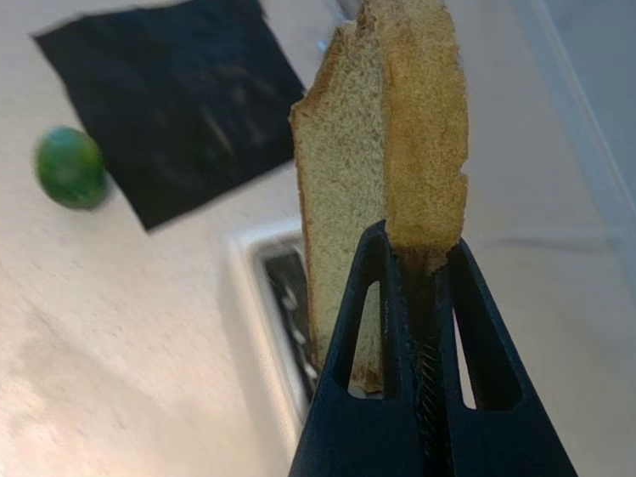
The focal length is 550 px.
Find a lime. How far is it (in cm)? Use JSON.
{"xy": [70, 169], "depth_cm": 51.2}
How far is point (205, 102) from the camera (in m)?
0.63
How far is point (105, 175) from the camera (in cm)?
55.1
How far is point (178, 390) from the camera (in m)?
0.51
